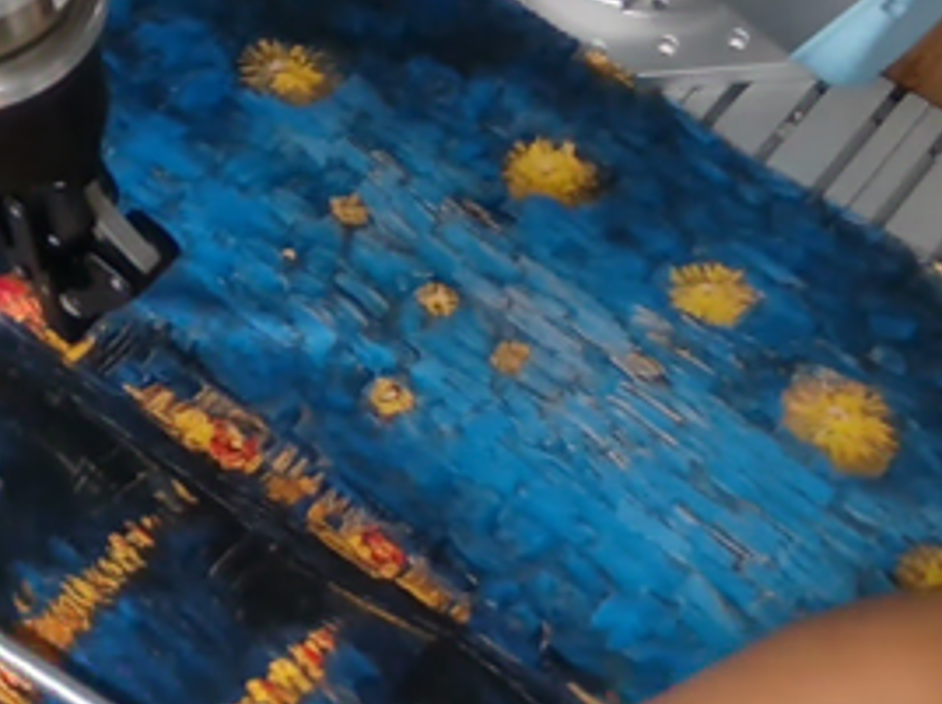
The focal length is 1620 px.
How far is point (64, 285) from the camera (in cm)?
61.3
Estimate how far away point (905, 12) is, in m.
0.85
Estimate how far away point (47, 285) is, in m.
0.61
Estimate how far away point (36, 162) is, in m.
0.53
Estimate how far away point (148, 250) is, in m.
0.56
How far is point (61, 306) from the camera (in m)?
0.63
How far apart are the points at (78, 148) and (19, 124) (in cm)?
2.9
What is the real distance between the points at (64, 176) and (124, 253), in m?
0.04
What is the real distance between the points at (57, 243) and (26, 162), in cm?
6.2
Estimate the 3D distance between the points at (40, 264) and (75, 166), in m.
0.06
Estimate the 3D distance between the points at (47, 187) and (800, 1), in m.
0.51
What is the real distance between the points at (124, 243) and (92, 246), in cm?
5.8
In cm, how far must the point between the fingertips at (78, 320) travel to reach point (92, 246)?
5.5
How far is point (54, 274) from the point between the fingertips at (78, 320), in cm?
5.9
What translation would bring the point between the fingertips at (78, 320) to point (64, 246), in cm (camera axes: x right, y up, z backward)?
0.4, 2.2, 6.5
